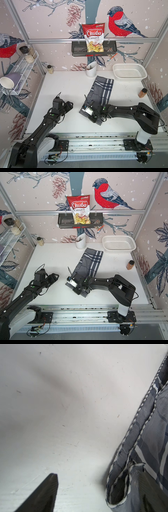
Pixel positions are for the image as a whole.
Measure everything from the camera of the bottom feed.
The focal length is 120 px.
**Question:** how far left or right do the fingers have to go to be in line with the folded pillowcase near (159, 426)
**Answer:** 0.160 m right.

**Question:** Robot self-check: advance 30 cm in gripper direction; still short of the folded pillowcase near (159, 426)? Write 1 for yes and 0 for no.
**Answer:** 0

